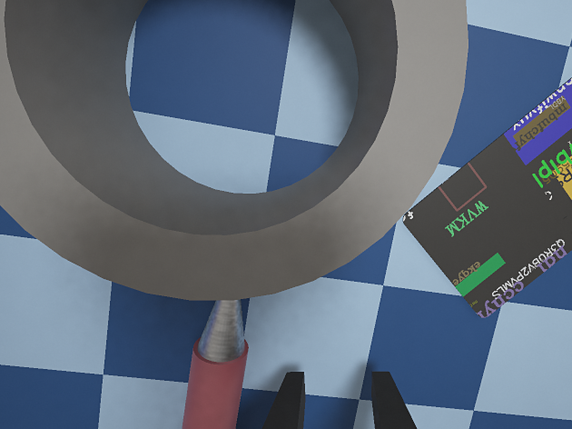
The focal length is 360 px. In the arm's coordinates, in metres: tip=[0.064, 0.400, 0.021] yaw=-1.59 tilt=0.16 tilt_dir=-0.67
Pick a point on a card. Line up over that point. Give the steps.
Card: at (532, 194)
Where the gripper would land: (335, 364)
Error right in the image ≈ 0.074 m
Error up in the image ≈ 0.063 m
Image right, in the arm's axes = (cos(yaw), sin(yaw)) = (cos(-1.59), sin(-1.59)) = (-0.019, -1.000)
Image up, in the arm's axes = (-sin(yaw), cos(yaw)) = (1.000, -0.019)
Move = error right × image right + error up × image up = 0.074 × (-0.019, -1.000) + 0.063 × (1.000, -0.019) = (0.062, -0.075) m
Target = tip + move = (0.064, 0.400) + (0.062, -0.075) = (0.126, 0.325) m
Distance to move = √(0.062² + (-0.075)²) = 0.097 m
Lined up before moving (within 0.02 m)? 0.097 ≥ 0.02, so no
